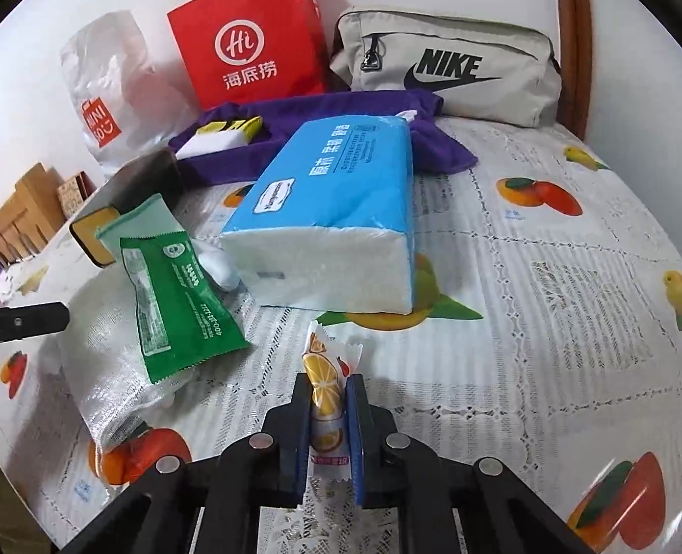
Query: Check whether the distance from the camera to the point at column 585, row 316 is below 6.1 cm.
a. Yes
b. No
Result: b.
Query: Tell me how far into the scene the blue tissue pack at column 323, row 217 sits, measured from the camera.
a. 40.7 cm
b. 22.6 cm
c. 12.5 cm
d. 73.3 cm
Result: c.
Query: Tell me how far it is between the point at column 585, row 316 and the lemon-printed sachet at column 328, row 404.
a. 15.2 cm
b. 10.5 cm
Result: a.
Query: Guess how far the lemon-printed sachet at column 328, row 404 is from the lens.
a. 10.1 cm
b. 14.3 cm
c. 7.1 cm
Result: a.
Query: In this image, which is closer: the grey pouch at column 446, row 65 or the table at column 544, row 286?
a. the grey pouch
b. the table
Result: b.
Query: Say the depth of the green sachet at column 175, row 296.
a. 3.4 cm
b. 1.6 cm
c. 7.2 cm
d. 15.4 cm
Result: d.
